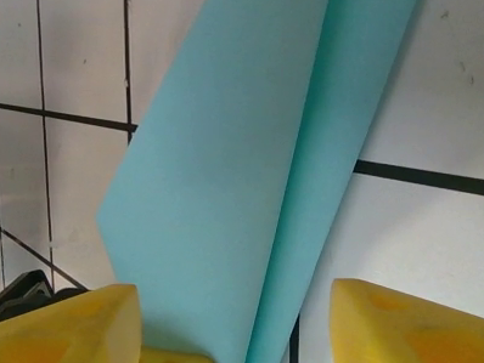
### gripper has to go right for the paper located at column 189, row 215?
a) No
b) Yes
a

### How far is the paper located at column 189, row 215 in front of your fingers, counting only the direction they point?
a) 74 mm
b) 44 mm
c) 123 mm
b

